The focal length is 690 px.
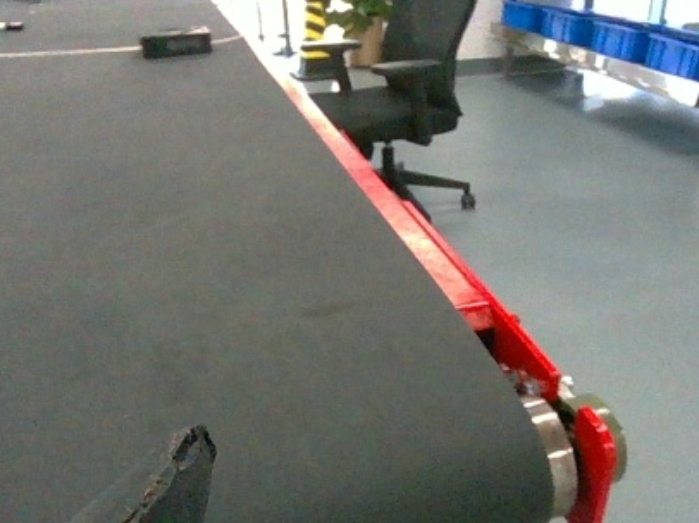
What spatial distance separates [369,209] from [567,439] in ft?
1.213

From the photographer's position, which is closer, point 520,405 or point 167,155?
point 520,405

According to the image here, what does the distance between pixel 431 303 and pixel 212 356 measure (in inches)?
6.96

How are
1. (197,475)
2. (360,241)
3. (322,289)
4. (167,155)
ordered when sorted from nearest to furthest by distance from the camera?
(197,475) < (322,289) < (360,241) < (167,155)

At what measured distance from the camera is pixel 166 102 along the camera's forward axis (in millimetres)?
1134

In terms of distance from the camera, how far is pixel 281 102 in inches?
44.11

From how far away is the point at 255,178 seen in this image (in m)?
0.841

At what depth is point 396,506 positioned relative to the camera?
0.396 m

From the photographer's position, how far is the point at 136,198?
79.6 cm

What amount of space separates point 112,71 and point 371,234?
838 mm

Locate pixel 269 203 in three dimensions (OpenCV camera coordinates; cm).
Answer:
(-8.6, -6.2, 76.9)

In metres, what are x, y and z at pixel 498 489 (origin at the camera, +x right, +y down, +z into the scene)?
(0.091, 0.140, 0.410)

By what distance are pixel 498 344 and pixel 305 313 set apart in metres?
0.157

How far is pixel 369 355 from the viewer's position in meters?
0.501

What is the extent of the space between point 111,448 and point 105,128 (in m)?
0.697

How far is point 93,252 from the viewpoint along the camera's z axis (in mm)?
673

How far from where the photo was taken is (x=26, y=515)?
38.8 centimetres

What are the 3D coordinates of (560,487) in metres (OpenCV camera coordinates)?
(0.134, 0.145, 0.422)

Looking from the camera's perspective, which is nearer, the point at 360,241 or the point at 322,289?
the point at 322,289

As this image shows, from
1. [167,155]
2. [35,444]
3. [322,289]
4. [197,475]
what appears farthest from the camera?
[167,155]

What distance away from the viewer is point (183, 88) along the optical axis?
3.963 ft

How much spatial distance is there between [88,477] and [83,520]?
1.190ft

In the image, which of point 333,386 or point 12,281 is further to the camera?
point 12,281
